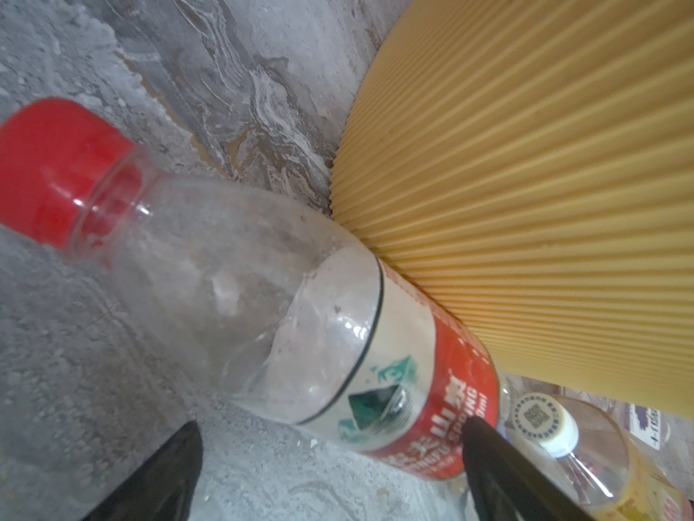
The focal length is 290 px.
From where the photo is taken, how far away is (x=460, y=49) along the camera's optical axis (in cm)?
8.9

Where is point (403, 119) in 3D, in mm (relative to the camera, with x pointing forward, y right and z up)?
(107, 20, 47)

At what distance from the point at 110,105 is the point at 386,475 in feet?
0.65

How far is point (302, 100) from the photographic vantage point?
0.489 feet

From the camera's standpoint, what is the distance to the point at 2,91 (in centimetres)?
8.6

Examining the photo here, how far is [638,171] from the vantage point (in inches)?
2.33

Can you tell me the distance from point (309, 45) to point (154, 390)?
0.543 ft

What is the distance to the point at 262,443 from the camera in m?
0.12

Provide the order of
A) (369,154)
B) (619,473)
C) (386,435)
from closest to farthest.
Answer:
(386,435) < (369,154) < (619,473)

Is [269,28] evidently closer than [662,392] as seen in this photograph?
No

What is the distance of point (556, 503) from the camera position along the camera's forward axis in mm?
62

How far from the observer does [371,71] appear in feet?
0.54

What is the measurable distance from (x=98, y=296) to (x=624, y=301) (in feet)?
0.51

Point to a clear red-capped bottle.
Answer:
(240, 279)

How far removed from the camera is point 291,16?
0.496 feet

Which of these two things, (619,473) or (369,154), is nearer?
(369,154)

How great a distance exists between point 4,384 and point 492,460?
13.9 centimetres

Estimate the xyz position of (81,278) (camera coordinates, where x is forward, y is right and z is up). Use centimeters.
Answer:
(9.2, -8.8, -0.6)
